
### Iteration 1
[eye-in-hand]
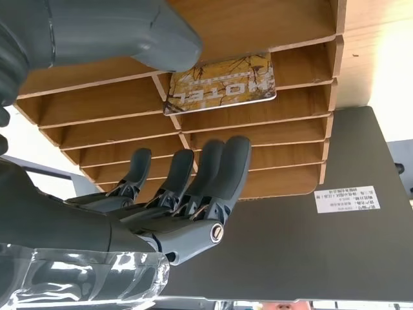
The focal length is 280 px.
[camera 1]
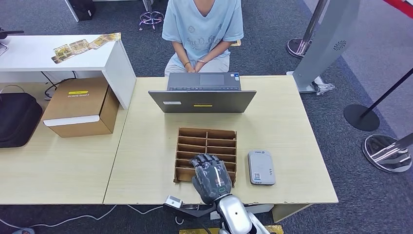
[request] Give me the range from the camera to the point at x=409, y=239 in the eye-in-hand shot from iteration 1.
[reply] 26.7 centimetres

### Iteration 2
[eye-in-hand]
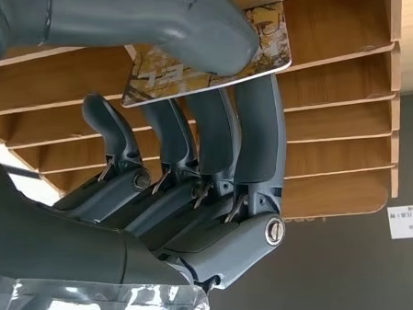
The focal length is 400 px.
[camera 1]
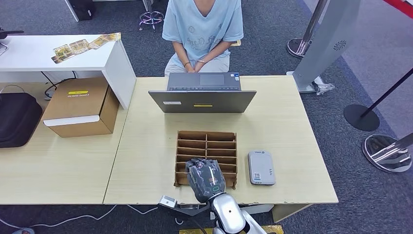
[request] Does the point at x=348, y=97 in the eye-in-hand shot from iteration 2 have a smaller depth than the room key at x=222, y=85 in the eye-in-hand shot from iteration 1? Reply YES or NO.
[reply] NO
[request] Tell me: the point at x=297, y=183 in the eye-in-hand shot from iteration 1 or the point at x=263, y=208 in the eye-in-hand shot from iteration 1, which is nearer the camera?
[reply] the point at x=297, y=183 in the eye-in-hand shot from iteration 1

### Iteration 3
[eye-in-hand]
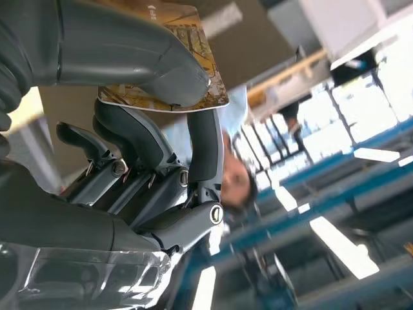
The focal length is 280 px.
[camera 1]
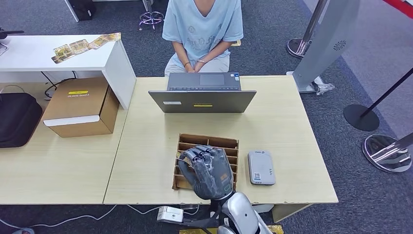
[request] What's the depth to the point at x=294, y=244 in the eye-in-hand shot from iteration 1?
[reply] 29.7 centimetres
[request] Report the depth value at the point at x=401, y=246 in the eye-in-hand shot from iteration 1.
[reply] 26.5 centimetres
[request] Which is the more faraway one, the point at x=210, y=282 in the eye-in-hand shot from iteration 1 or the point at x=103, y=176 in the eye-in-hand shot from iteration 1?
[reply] the point at x=210, y=282 in the eye-in-hand shot from iteration 1
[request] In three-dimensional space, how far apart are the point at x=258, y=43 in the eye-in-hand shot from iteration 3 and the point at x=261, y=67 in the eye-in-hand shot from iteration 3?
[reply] 3.4 centimetres
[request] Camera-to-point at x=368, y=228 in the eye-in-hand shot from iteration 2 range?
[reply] 30.1 centimetres
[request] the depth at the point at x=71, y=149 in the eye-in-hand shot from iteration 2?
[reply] 22.9 centimetres
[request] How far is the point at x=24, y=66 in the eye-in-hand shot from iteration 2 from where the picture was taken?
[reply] 19.7 centimetres
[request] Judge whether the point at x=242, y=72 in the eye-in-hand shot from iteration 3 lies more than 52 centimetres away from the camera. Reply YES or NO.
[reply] NO
